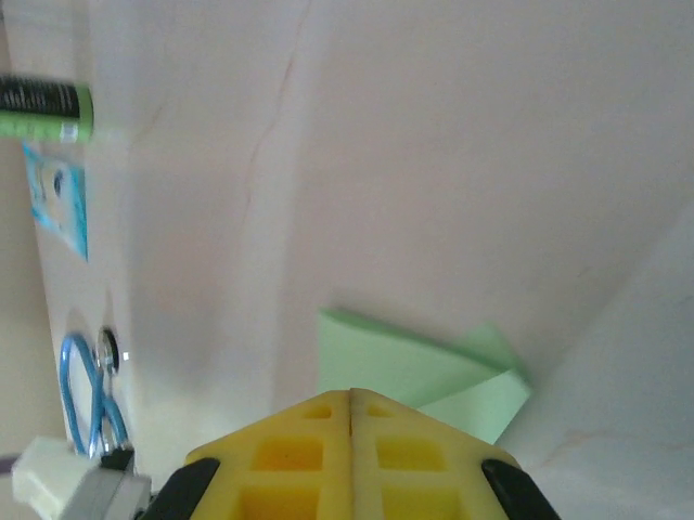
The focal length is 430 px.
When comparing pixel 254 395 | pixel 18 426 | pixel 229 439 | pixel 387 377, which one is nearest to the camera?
pixel 229 439

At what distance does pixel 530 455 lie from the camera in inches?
4.80

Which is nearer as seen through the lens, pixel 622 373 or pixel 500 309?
pixel 622 373

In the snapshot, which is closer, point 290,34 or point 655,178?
point 655,178

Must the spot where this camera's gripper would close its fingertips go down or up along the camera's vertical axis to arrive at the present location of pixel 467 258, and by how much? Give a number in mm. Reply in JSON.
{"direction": "up", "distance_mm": 34}

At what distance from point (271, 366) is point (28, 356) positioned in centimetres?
58.7

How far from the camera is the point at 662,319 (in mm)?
96

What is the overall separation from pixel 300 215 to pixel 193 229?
103 mm

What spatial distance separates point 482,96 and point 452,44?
19 millimetres

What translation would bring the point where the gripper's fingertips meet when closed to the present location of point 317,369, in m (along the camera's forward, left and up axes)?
(0.093, 0.014, -0.015)

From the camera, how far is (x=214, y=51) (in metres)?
0.216

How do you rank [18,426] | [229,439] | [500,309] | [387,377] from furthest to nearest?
[18,426]
[387,377]
[500,309]
[229,439]

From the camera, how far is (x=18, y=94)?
12.89 inches

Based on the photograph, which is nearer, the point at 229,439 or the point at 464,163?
the point at 229,439

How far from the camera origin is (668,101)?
91 mm

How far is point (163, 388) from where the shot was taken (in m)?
0.322

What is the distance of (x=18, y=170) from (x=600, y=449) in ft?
2.471

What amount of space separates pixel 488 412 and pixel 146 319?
0.924 feet

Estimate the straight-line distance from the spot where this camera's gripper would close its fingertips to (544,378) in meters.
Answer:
0.058

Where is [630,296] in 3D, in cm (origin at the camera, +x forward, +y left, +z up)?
(10.0, -6.8, -0.9)

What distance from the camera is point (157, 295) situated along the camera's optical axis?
0.308m

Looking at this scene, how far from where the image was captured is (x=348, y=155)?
6.26 inches

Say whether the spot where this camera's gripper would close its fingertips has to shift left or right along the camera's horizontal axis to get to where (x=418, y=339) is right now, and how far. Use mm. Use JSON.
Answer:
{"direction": "right", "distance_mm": 24}

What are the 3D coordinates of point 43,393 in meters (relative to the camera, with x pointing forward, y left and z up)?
(0.624, 0.445, -0.198)

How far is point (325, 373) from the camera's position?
0.601 ft

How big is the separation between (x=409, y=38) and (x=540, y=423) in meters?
0.122

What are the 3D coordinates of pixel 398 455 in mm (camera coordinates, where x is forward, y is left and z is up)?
(72, -9, -33)
